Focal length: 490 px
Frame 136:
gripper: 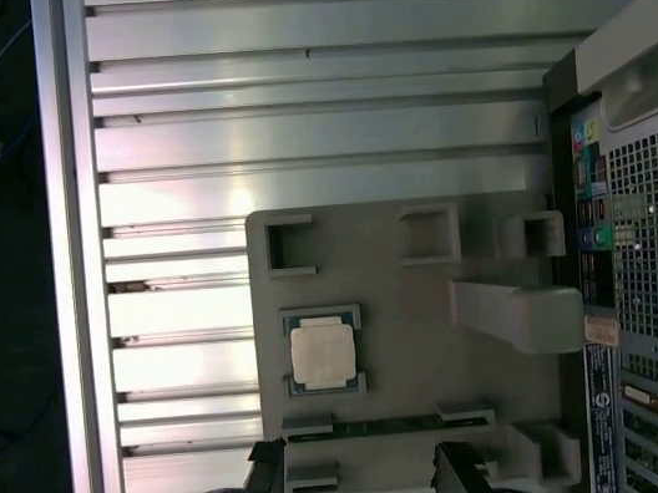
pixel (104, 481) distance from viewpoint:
35 cm
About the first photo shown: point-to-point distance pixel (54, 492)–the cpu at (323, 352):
115 cm
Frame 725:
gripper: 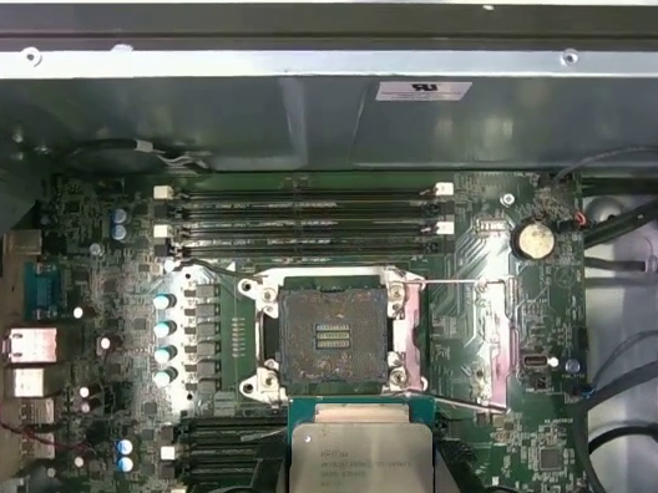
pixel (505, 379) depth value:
28 cm
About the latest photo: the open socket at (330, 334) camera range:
27 cm
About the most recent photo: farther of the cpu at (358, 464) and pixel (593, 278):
pixel (593, 278)
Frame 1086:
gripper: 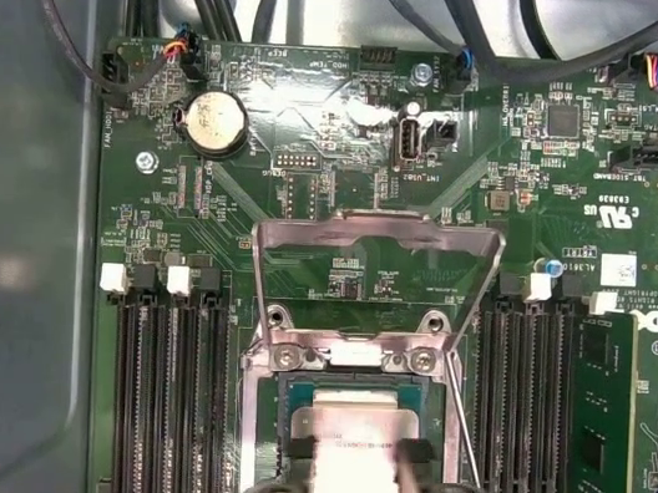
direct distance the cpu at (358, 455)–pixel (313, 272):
6 cm
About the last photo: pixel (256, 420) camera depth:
17 cm
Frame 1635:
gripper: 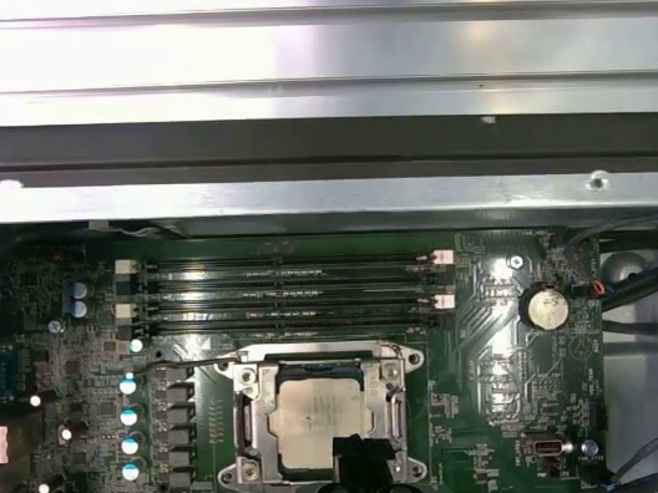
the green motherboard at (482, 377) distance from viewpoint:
25 cm
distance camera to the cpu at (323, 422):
24 cm
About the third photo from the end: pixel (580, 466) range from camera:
27 cm
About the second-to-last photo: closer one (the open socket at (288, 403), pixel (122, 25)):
the open socket at (288, 403)
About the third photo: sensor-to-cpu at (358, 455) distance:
15 cm
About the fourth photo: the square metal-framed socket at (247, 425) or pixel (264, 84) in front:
the square metal-framed socket at (247, 425)
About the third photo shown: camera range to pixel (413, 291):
18 cm
